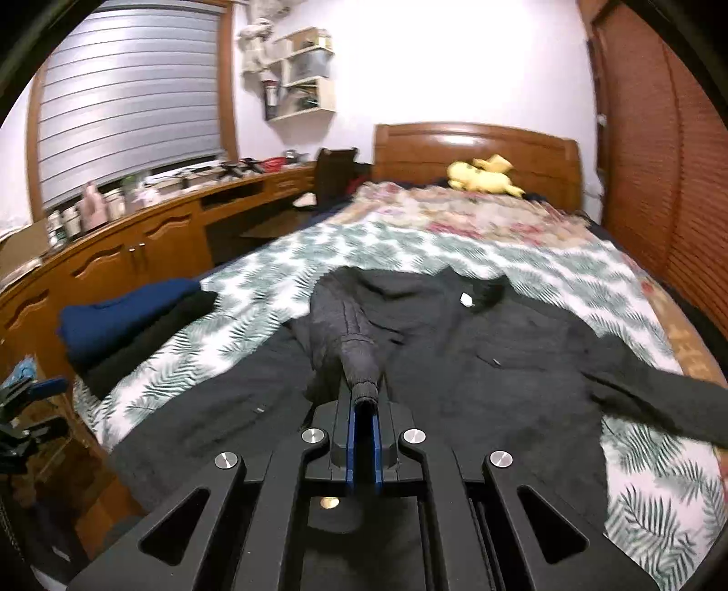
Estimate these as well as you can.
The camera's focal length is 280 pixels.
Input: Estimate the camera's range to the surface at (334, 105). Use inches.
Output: 59.5
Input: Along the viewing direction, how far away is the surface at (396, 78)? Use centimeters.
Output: 132.2
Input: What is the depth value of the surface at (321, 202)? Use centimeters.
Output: 120.3
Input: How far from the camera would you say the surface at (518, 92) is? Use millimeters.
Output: 1117
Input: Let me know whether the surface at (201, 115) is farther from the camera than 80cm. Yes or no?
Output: Yes.
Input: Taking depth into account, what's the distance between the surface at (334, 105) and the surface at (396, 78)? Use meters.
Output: 0.440
